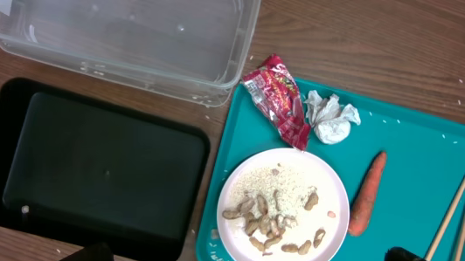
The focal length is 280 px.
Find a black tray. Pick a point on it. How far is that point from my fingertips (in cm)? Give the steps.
Where the fingertips would meet: at (246, 258), depth ≈ 9.5 cm
Black tray: at (87, 161), depth ≈ 39.4 cm
Forward = object depth - fingertip depth = 39.4 - 9.5 = 29.9 cm
Right of the fingertips ≈ -22.5 cm
Down from the fingertips ≈ -3.0 cm
Straight-line distance = √(forward² + right² + down²) = √(29.9² + (-22.5)² + (-3.0)²) = 37.5 cm
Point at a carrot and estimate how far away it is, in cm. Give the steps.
Pixel: (364, 204)
Edges: (354, 236), (377, 155)
Span in the image = √((377 - 354)² + (236 - 155)²) = 84 px
Real span ≈ 12.2 cm
Depth = focal length × real span / span in the image = 280 × 12.2 / 84 = 40.7 cm
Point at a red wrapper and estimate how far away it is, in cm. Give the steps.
Pixel: (270, 85)
Edges: (259, 68), (307, 143)
Span in the image = √((307 - 259)² + (143 - 68)²) = 89 px
Real span ≈ 12.0 cm
Depth = focal length × real span / span in the image = 280 × 12.0 / 89 = 37.8 cm
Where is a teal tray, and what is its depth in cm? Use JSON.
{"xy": [432, 145], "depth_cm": 43.1}
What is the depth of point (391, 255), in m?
0.09
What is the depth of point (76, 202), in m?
0.39
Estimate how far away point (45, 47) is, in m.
0.30
